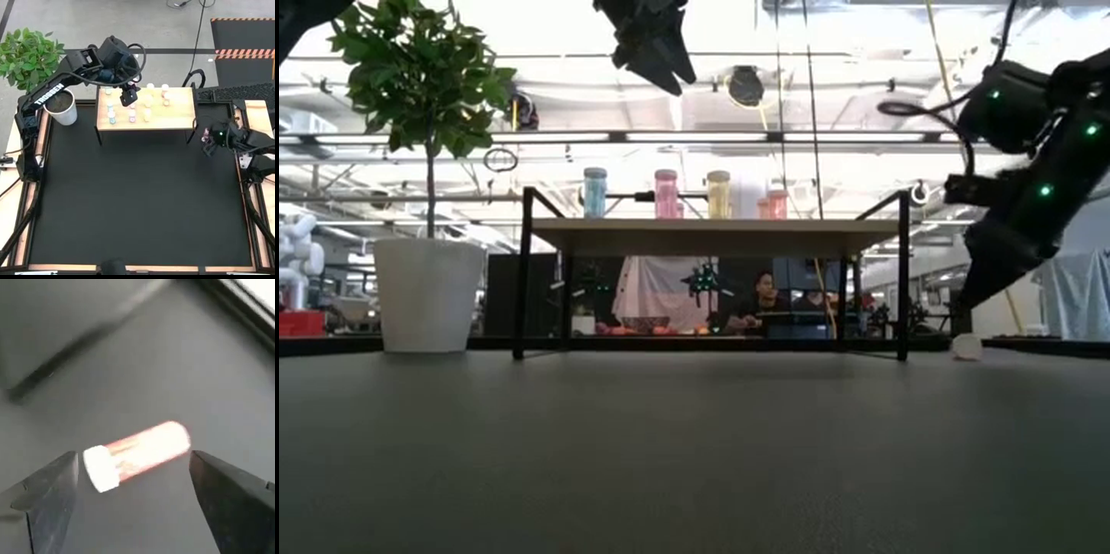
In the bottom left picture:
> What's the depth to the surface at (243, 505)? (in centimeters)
7.2
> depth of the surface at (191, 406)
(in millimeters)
196
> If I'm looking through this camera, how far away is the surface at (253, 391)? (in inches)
8.6
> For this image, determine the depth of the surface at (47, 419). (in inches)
6.3
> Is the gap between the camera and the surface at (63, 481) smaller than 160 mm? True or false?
true
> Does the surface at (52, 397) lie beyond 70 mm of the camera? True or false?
true
